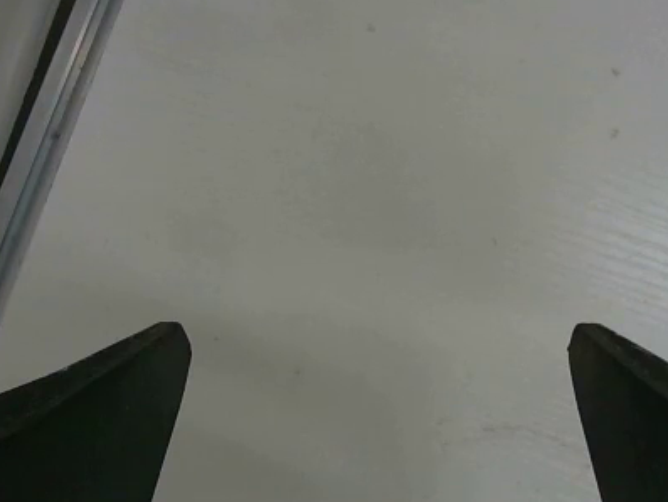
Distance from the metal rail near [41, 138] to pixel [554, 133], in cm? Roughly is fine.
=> 24 cm.
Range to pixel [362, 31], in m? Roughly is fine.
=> 0.27 m.
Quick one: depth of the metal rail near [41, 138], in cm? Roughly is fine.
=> 34 cm.
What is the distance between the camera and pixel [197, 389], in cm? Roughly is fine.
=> 27 cm.
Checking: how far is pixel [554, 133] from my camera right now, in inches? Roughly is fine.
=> 10 in.
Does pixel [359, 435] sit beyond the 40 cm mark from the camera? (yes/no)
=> No.
